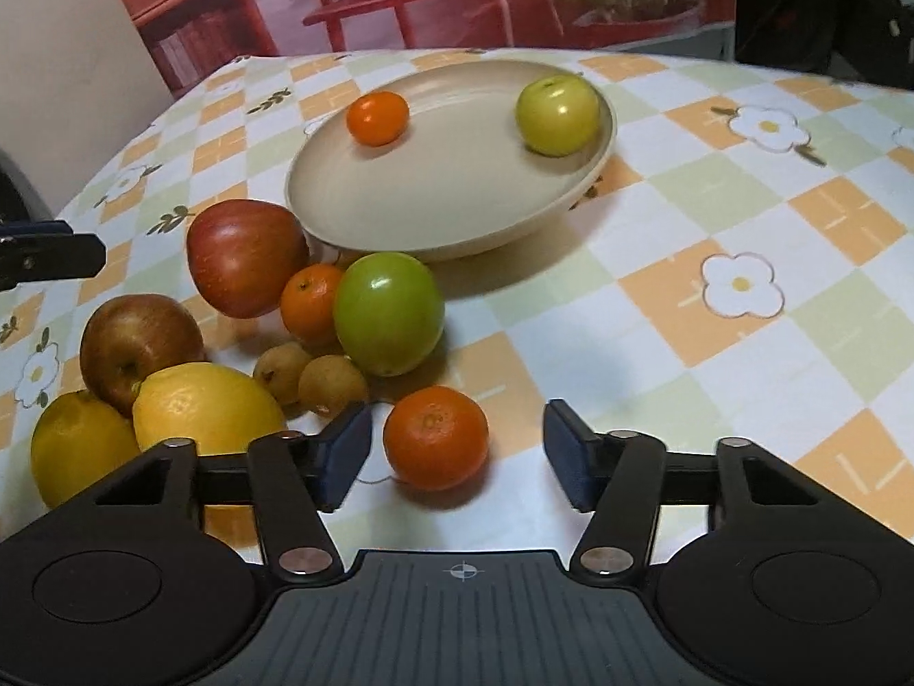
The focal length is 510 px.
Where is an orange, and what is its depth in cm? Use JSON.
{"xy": [437, 432], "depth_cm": 15.3}
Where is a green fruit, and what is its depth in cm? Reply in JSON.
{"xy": [387, 314], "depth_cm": 19.2}
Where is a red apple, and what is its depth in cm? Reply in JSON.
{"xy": [246, 246], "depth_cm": 22.4}
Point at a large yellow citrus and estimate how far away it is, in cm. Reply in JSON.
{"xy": [212, 404], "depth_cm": 16.2}
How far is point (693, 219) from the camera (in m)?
0.24
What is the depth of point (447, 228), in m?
0.27
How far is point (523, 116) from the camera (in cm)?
27.7
